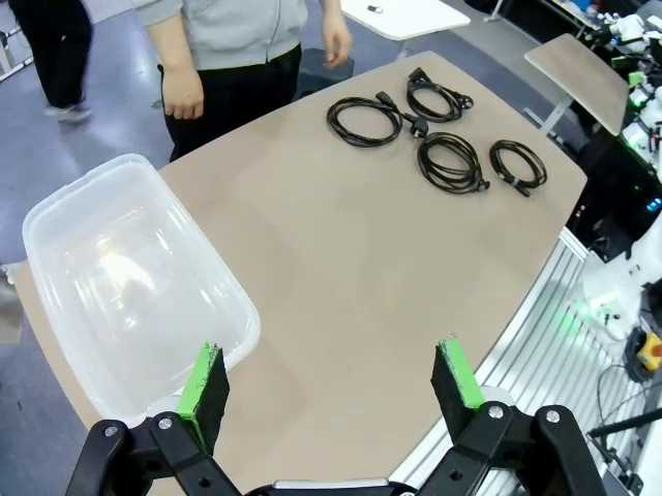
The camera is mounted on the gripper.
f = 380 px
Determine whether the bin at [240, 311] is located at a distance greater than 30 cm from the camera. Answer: yes
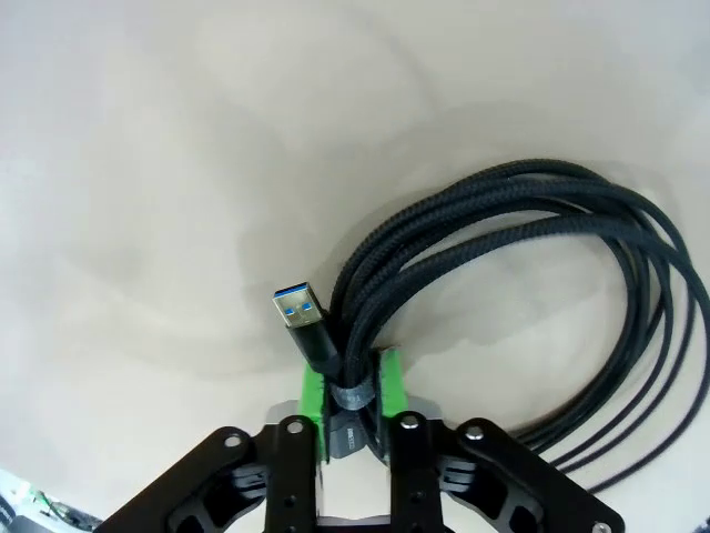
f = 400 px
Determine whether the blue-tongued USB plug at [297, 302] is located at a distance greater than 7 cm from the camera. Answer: yes
